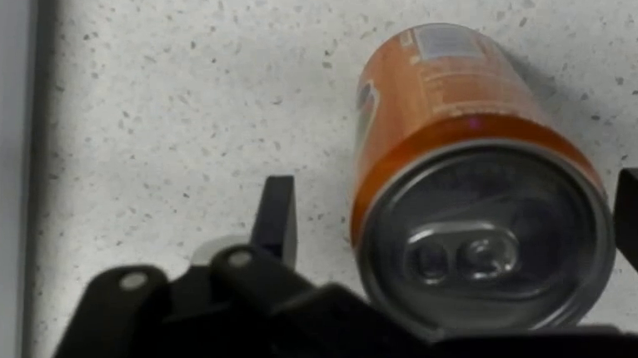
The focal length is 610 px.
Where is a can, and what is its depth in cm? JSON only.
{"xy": [482, 226], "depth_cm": 12.7}
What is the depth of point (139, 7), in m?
0.215
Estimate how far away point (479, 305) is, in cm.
13.6
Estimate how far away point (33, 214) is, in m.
0.248
